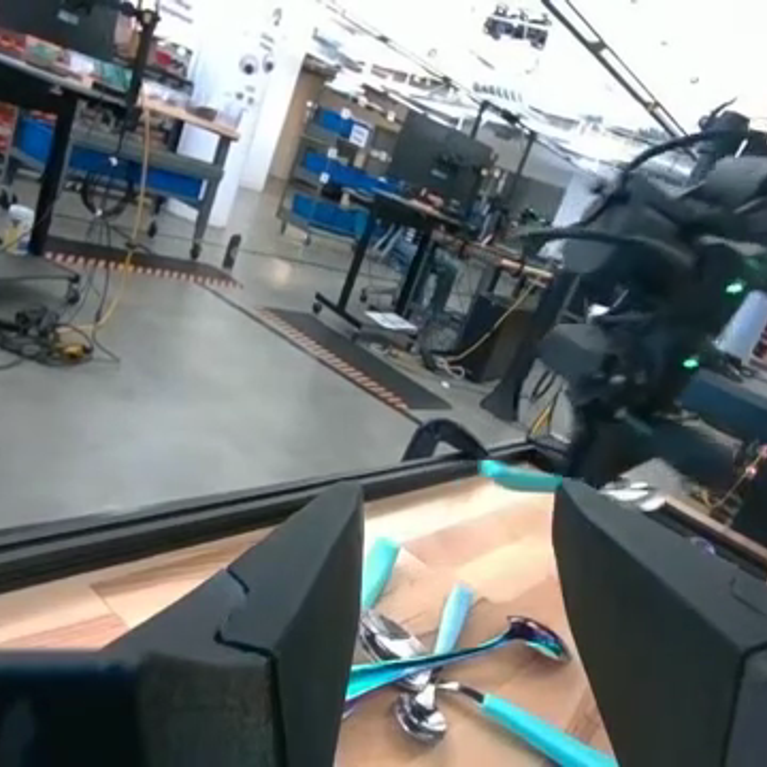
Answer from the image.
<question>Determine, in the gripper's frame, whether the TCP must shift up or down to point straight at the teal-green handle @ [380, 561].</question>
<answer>down</answer>
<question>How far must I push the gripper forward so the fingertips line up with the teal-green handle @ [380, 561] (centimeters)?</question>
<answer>about 30.2 centimeters</answer>
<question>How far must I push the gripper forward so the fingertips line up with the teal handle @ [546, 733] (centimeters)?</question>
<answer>about 18.3 centimeters</answer>
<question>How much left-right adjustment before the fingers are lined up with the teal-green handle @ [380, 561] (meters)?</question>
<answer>0.023 meters to the left</answer>
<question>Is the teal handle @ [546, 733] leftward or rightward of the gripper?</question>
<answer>right</answer>
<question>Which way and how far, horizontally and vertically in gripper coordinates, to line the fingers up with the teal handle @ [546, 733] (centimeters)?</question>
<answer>6.8 centimeters to the right, then 23.9 centimeters down</answer>
